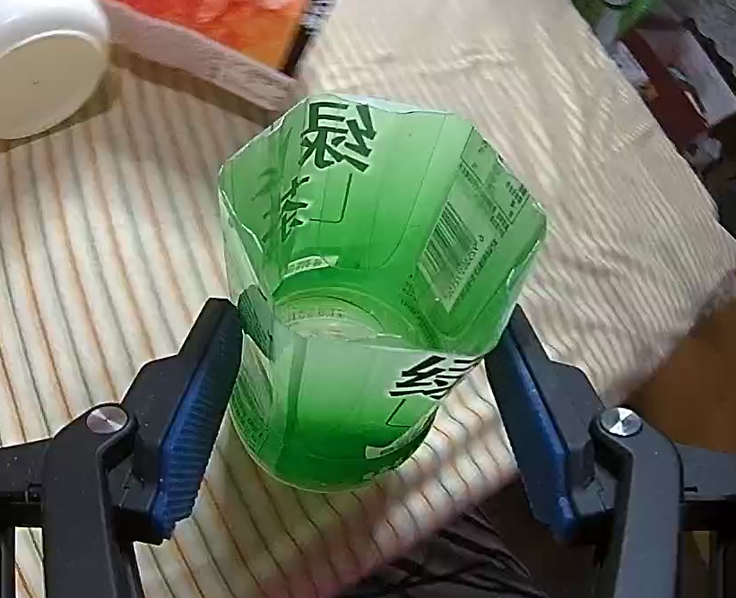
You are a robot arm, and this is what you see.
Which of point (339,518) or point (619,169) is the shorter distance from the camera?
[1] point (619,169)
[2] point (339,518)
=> [2] point (339,518)
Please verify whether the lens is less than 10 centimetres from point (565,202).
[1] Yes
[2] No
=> [2] No
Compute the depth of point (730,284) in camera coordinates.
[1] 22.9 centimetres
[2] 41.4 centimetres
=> [2] 41.4 centimetres
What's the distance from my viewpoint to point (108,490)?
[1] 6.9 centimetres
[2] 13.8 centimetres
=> [1] 6.9 centimetres
